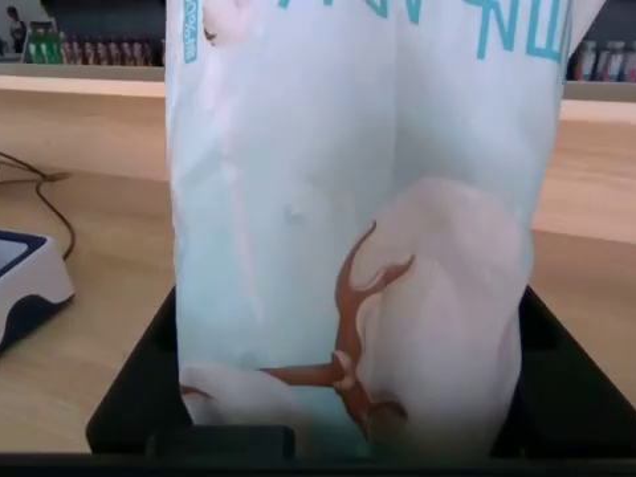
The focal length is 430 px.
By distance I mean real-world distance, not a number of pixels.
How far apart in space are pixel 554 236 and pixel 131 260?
474 mm

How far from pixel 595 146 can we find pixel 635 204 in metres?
0.080

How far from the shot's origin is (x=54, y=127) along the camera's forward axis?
27.46 inches

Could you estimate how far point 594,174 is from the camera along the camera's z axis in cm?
44.7

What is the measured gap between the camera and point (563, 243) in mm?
490

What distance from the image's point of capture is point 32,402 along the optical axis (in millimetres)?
309

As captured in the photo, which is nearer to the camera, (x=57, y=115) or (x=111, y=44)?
(x=57, y=115)

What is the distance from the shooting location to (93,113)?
25.73 inches

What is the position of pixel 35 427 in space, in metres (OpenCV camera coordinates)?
(-0.190, 0.127, 0.290)

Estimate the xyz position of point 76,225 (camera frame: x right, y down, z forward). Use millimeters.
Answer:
(-309, -16, 553)

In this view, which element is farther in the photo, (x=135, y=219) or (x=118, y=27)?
(x=118, y=27)

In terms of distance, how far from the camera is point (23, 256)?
14.28 inches

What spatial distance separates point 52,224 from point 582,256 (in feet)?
2.076

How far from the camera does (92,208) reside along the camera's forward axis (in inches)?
23.50

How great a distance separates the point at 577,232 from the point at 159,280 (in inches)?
17.91

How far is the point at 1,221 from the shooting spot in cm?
56.1

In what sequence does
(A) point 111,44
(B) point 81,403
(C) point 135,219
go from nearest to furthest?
1. (B) point 81,403
2. (C) point 135,219
3. (A) point 111,44

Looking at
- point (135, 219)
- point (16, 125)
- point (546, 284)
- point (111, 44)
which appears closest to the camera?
point (546, 284)

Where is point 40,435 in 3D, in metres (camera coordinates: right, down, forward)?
(-0.184, 0.130, 0.285)

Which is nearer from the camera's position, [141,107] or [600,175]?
[600,175]

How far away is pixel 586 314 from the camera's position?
1.305 ft

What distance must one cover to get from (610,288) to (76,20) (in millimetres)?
2528

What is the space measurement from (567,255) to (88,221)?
575 mm
